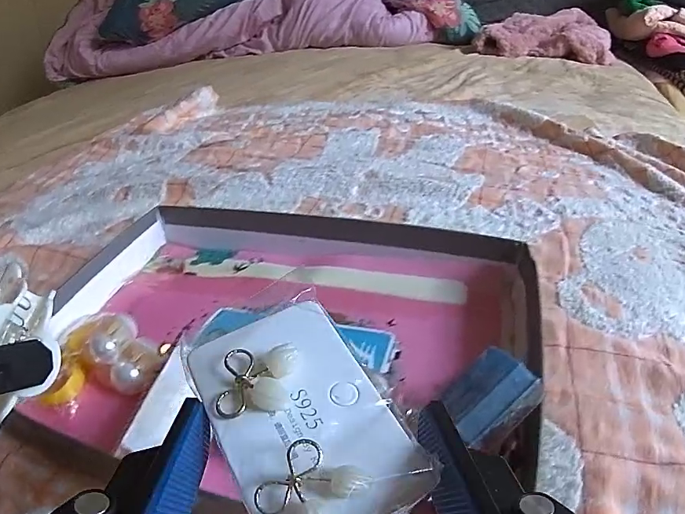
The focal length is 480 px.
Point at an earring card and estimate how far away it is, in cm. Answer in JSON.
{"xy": [305, 428], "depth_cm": 10.9}
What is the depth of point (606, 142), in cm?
53.1
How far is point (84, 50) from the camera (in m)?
1.378
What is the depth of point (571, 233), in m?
0.388
